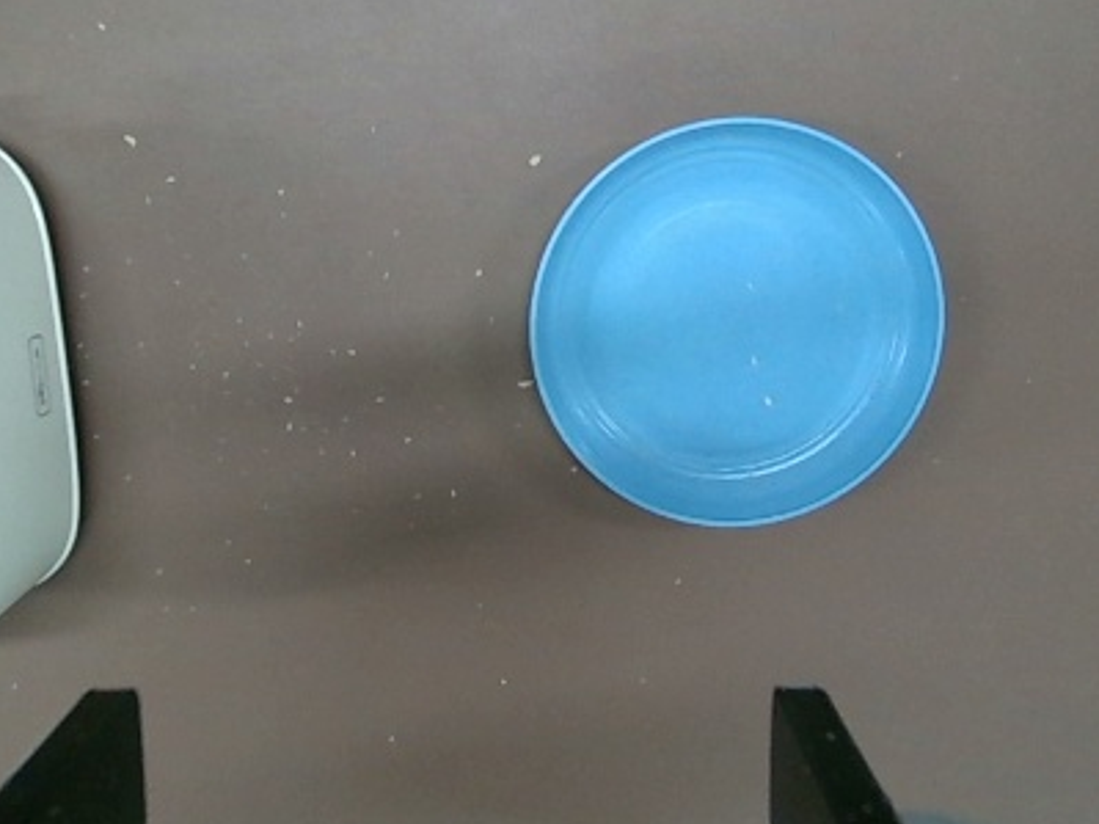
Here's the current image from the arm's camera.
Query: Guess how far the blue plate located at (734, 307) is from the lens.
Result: 52.6 cm.
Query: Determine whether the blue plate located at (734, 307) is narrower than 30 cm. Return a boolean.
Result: True
